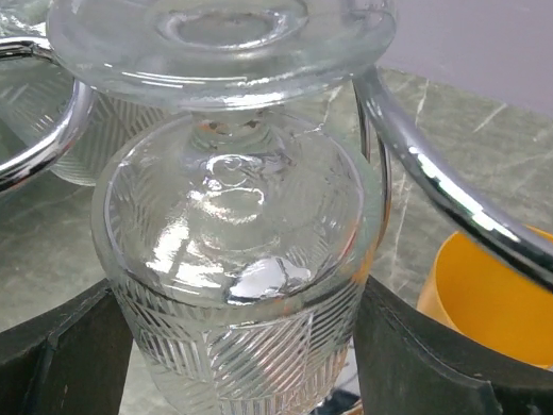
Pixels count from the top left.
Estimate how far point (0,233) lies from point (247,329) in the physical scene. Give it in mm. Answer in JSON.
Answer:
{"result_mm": 448}
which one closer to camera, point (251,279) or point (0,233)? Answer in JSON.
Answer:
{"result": "point (251,279)"}
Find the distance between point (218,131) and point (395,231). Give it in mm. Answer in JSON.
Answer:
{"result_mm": 378}
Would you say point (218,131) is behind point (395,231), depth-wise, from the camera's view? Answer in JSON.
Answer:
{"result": false}
